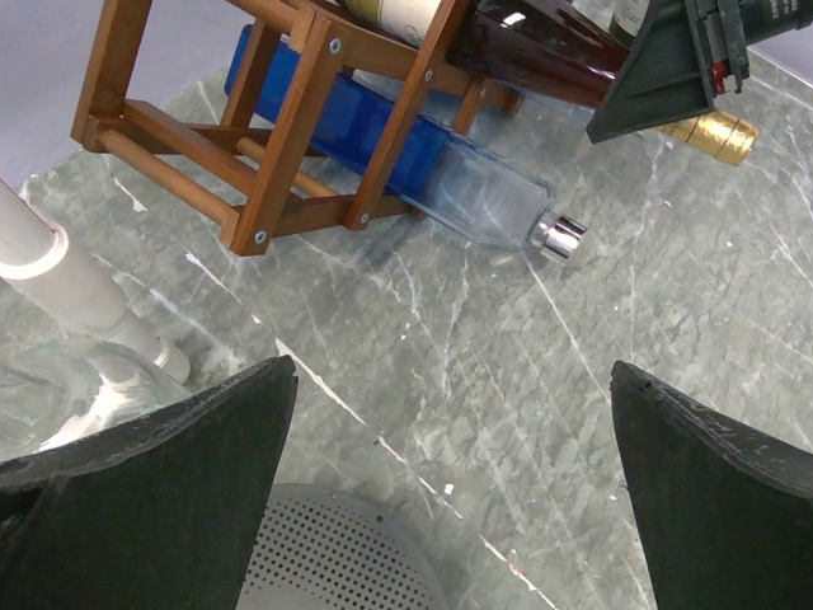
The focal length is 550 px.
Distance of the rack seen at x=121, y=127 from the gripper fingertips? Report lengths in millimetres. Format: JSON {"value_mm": 285}
